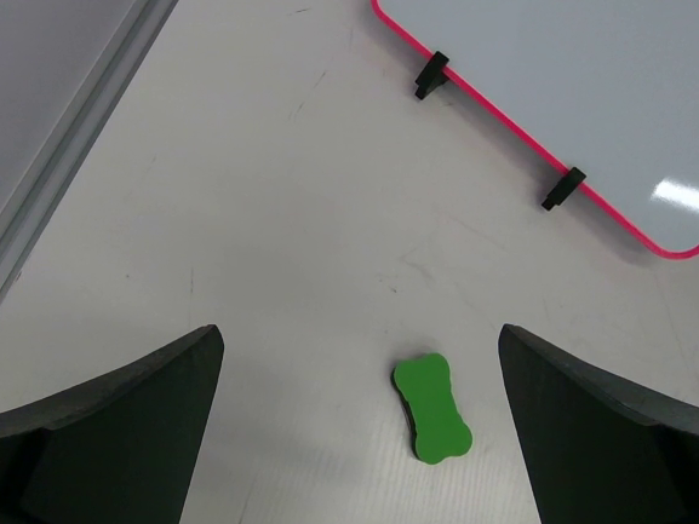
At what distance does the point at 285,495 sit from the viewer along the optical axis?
0.31 m

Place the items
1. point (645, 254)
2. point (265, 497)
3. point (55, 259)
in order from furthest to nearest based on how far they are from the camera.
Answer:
point (645, 254) > point (55, 259) > point (265, 497)

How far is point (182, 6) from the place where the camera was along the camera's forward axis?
16.95 inches

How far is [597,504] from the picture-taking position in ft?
0.28

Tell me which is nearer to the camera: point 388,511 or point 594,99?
point 388,511

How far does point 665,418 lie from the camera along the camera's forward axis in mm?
74

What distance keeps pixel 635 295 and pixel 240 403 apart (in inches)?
12.80

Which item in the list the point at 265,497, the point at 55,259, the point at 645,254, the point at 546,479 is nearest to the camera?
the point at 546,479

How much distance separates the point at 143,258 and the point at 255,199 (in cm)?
9.4

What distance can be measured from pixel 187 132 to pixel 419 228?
0.20 meters

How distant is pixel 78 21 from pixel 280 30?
0.16 metres

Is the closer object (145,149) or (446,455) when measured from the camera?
(446,455)

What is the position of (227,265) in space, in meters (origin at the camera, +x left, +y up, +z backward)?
(0.092, -0.003, -0.360)

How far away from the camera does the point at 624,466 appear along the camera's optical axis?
0.08 m

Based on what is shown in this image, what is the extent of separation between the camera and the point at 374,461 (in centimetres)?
32.4

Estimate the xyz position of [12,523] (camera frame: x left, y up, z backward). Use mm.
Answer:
(46, -35, -64)

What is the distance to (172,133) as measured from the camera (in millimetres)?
390

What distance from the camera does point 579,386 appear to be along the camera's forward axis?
93mm

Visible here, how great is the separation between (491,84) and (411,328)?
0.21m

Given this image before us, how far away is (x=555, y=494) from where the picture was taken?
104 millimetres

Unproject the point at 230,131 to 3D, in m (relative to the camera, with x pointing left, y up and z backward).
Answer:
(0.097, 0.107, -0.396)

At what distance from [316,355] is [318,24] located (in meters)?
0.30

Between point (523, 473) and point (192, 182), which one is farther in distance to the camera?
point (192, 182)
